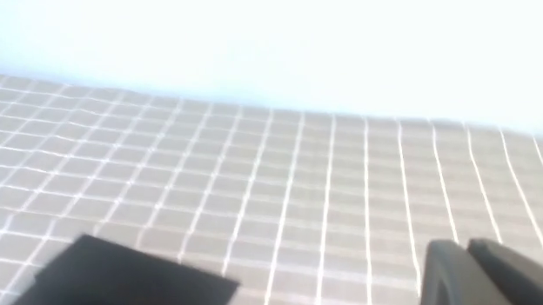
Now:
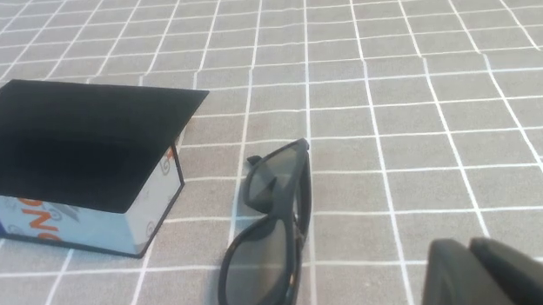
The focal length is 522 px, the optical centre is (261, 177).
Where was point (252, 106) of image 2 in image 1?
[273, 288]
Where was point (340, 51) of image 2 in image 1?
[351, 244]
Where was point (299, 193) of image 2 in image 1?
out of view
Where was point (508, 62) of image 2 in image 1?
hidden
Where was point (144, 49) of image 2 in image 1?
[189, 203]
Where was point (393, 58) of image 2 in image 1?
[394, 263]
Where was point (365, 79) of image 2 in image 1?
[368, 282]
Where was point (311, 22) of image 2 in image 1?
[331, 205]
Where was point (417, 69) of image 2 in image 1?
[411, 280]
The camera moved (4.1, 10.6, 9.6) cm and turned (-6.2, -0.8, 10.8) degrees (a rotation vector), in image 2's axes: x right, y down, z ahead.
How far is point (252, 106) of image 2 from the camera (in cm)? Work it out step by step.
Same point in image 1: (273, 288)
Lens distortion: small
With the camera's turn undone = (273, 288) rotated by (6.2, 0.8, -10.8) degrees = (295, 226)
Parallax in y = 226 - 106 = 120 px
Pixels from centre = 226 - 177 = 49 px
Depth = (focal length * move down - pixels from centre * move ahead) / parallax = (522 * 10.6 - 49 * 9.6) / 120 = (5533.2 - 470.4) / 120 = 5062.8 / 120 = 42.2 cm
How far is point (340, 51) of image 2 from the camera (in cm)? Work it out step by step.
Same point in image 1: (351, 244)
Lens distortion: small
With the camera's turn undone = (351, 244) rotated by (6.2, 0.8, -10.8) degrees = (364, 169)
Parallax in y = 169 - 51 = 118 px
Pixels from centre = 169 - 177 = -8 px
Depth = (focal length * move down - pixels from centre * move ahead) / parallax = (522 * 10.6 - (-8) * 9.6) / 118 = (5533.2 - (-76.8)) / 118 = 5610 / 118 = 47.5 cm
